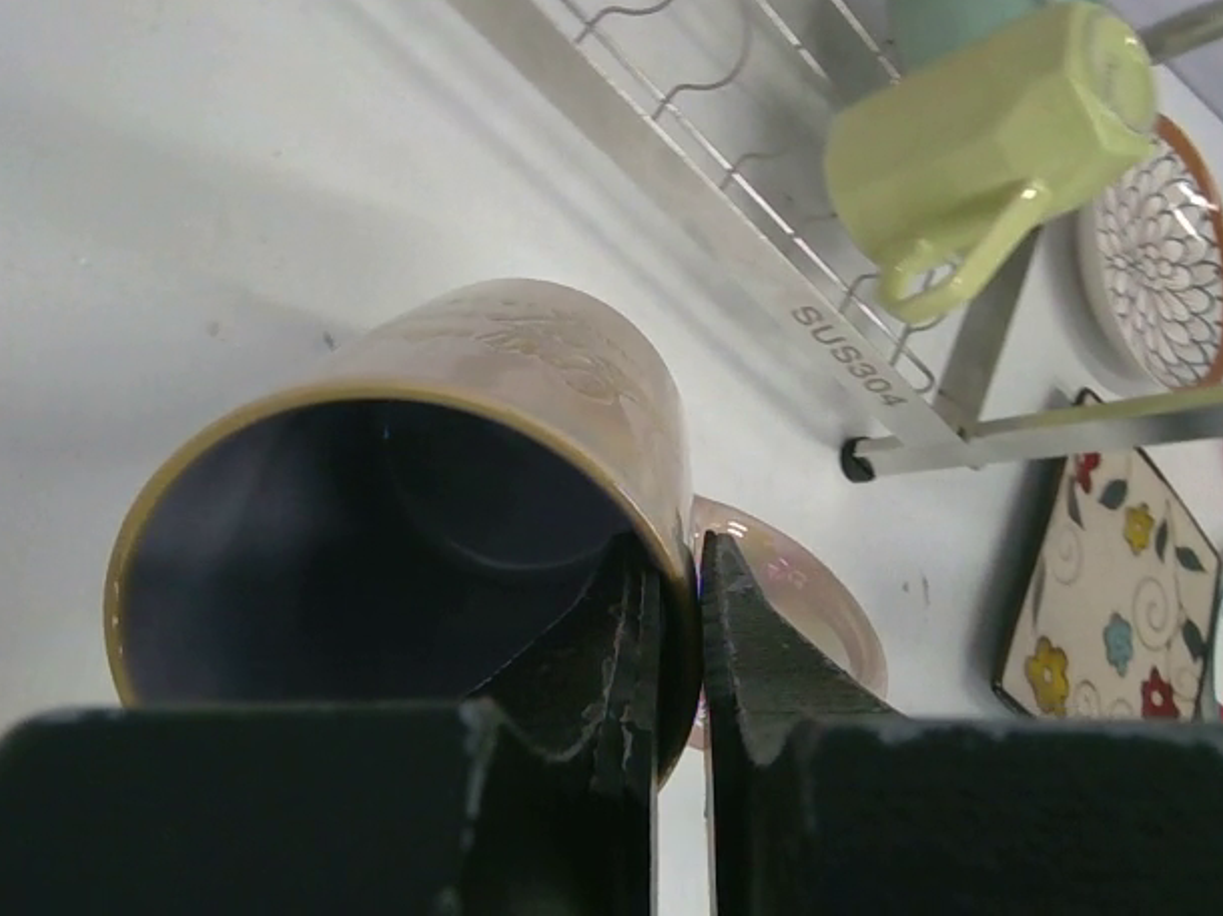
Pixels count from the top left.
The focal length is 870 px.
**Question:** For someone facing the lens head-on, which arm, right or left, could reach the glazed yellow-green ceramic mug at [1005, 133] without crossing their body?
**Answer:** Left.

**Question:** If I add a logo on one half, which half keeps it off the glazed yellow-green ceramic mug, left or right?
**Answer:** Left.

